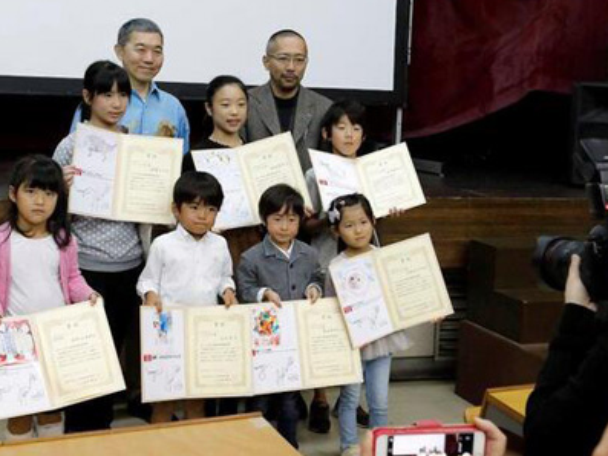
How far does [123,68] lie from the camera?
2688mm

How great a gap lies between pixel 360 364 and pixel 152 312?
65 cm

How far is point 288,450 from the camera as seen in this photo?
1799 mm

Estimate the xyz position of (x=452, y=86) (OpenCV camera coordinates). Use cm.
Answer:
(83, -80, 505)

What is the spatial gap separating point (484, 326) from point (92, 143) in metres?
1.70

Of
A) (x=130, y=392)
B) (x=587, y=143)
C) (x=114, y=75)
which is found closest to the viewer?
(x=114, y=75)

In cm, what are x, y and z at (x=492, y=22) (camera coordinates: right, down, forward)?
(105, -115, 499)

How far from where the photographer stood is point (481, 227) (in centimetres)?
359

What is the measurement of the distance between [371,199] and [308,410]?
87cm

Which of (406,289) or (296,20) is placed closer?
(406,289)

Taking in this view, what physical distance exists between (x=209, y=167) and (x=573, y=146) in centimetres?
202

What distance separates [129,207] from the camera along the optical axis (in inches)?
103

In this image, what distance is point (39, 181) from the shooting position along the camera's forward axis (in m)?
2.42

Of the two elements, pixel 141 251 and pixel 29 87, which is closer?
pixel 141 251

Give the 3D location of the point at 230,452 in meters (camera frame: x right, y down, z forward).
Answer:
(-0.14, 0.44, 1.78)

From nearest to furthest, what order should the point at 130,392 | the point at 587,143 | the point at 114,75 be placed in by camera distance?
the point at 114,75
the point at 130,392
the point at 587,143

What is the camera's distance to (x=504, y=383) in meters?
3.26

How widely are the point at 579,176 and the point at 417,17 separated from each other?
1532 millimetres

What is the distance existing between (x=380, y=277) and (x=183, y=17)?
6.07 ft

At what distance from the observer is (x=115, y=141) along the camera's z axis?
2.59m

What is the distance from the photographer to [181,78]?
13.2ft

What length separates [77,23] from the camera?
386cm
